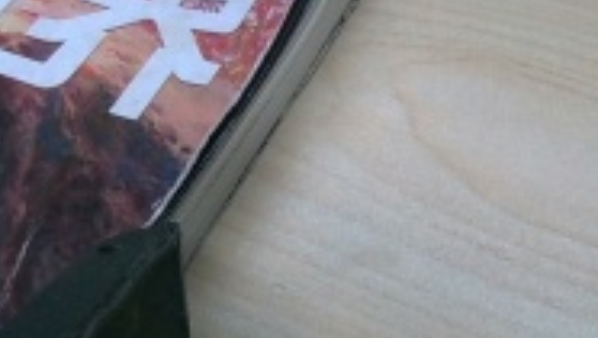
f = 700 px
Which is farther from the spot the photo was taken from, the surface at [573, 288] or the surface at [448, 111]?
The surface at [448, 111].
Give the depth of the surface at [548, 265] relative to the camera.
10.2 cm.
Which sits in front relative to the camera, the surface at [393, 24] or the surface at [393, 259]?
The surface at [393, 259].
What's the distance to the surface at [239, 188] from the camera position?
11.8 cm.
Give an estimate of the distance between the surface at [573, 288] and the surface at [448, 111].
3.8 cm.
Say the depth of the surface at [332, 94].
12.7 cm.
